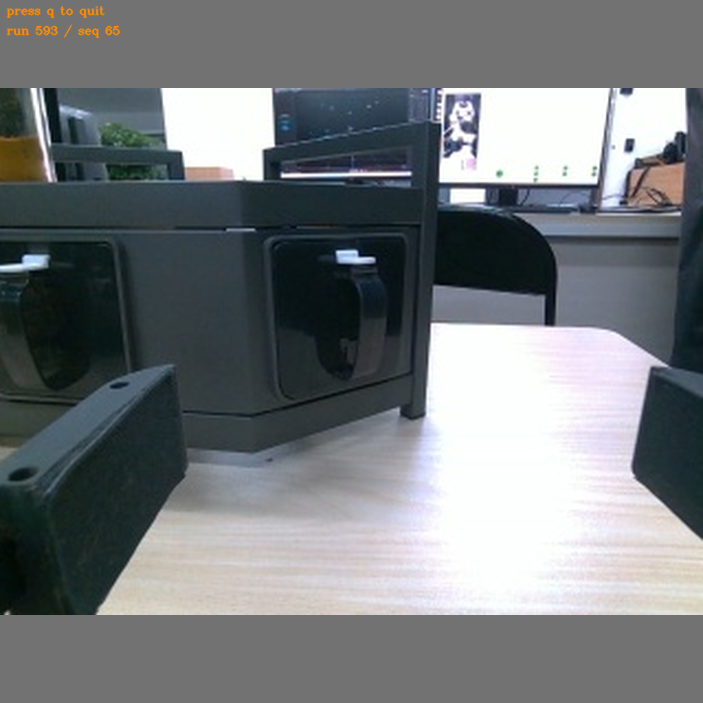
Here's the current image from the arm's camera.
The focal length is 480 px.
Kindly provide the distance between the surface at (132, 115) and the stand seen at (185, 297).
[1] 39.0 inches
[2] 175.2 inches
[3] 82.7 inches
2
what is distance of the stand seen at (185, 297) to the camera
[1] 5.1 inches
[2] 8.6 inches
2
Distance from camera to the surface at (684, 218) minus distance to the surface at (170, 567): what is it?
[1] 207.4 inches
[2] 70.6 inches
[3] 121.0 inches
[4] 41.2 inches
4
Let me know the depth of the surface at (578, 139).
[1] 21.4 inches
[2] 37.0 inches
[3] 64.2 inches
3
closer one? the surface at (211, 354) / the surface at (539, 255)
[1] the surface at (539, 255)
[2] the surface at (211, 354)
2
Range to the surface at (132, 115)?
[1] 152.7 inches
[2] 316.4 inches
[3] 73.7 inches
1
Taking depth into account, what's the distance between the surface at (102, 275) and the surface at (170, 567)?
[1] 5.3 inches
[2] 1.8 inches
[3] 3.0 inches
1
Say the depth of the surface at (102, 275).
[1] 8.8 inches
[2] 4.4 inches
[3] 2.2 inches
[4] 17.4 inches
1
